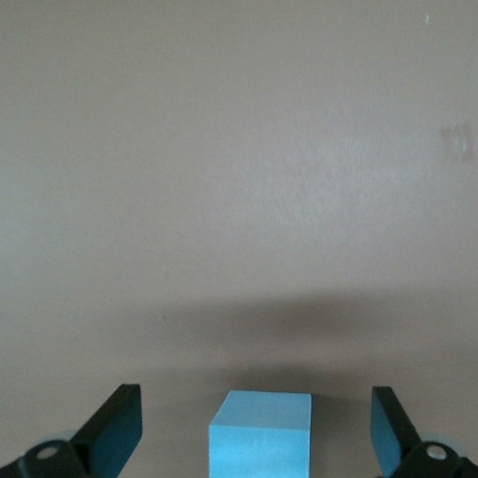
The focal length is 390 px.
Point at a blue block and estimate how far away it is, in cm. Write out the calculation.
Pixel: (258, 440)
Opposite edges: (209, 437), (311, 437)
Span in pixels = 311 - 209 = 102 px
Physical span: about 6.0 cm
Depth = focal length * physical span / span in pixels = 390 * 6.0 / 102 = 22.9 cm
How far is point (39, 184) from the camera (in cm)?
29.5
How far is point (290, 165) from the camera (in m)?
0.282
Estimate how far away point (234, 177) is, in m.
0.285
